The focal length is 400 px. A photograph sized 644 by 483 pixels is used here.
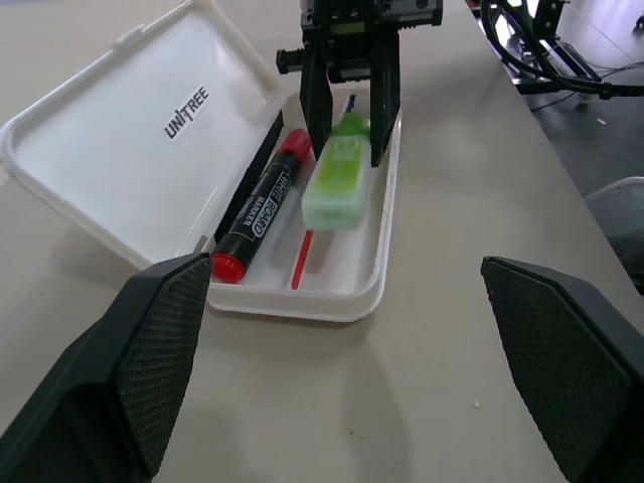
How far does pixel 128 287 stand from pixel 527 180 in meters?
0.220

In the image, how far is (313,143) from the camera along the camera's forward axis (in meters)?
0.221

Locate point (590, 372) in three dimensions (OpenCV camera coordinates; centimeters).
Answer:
(4.4, 2.1, 6.4)

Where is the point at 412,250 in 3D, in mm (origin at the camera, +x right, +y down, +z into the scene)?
(45, 3, 197)

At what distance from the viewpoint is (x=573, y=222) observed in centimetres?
19.6

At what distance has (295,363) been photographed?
15.7cm

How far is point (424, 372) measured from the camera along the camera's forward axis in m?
0.147

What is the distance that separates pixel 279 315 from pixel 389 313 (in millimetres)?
47

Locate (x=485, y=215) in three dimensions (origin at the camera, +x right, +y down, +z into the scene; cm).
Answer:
(8.7, -1.5, 20.8)

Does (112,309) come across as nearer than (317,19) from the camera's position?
Yes

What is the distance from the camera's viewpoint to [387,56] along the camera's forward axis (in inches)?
8.50

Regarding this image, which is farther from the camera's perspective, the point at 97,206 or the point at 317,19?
the point at 317,19

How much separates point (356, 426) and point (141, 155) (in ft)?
0.514

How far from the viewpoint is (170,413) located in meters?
0.076

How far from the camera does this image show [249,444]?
0.135 metres

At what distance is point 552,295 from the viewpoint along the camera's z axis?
73mm

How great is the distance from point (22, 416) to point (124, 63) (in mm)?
198

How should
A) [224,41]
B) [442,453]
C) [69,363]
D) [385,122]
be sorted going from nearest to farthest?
[69,363] < [442,453] < [385,122] < [224,41]

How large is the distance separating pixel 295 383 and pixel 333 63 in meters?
0.180

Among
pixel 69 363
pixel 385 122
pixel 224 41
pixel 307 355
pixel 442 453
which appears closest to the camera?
pixel 69 363

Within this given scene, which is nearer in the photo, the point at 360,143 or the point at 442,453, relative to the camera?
the point at 442,453

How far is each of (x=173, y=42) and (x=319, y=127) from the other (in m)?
0.104

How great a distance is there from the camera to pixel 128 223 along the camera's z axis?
175 mm
